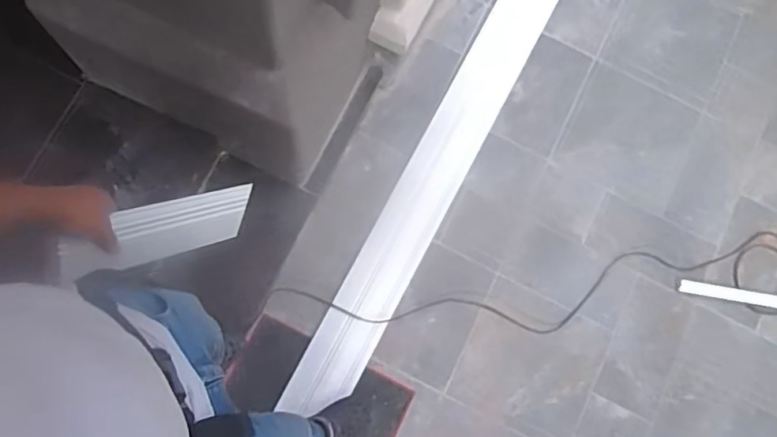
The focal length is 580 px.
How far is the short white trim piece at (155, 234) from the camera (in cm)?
84.9
